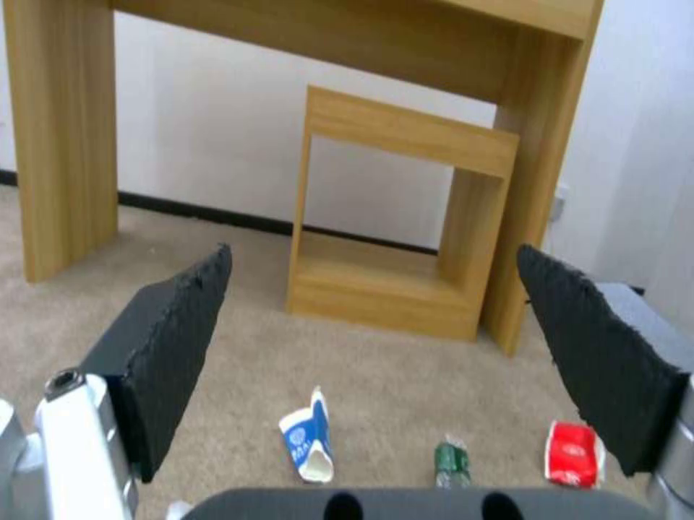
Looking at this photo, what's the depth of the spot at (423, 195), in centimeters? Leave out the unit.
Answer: 152.7
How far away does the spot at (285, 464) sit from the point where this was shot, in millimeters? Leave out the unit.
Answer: 575
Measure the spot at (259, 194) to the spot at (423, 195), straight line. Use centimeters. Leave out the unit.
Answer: 70.8
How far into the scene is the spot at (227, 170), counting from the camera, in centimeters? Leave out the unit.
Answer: 144.2
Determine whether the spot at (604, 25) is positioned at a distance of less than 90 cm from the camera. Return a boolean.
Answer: False
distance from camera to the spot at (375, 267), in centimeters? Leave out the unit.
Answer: 112.7
